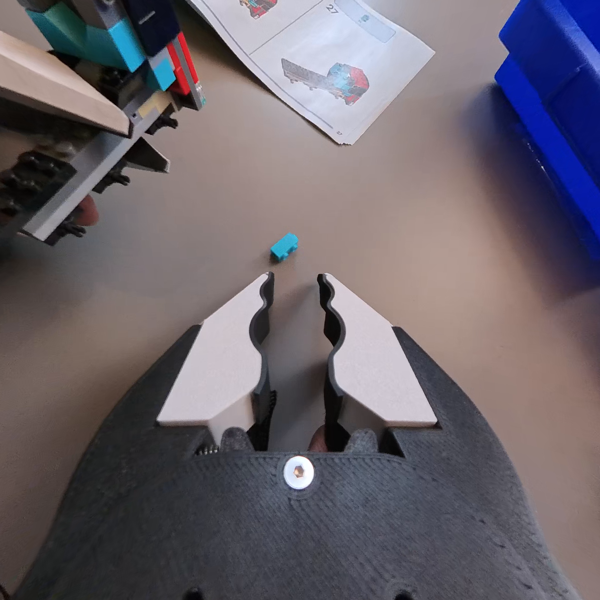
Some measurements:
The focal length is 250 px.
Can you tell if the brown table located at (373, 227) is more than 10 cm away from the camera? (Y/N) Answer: Y
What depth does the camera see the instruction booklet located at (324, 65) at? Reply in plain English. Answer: The z-distance from the camera to the instruction booklet located at (324, 65) is 19.5 cm.
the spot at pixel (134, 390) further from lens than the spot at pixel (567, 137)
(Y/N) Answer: N
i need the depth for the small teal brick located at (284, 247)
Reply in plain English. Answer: The distance between the lens and the small teal brick located at (284, 247) is 15.4 cm.
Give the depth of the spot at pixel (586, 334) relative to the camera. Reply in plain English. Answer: The distance between the camera and the spot at pixel (586, 334) comes out to 16.8 cm.
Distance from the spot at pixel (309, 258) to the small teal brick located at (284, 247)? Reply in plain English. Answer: The spot at pixel (309, 258) lies at a distance from the small teal brick located at (284, 247) of about 1.8 cm.
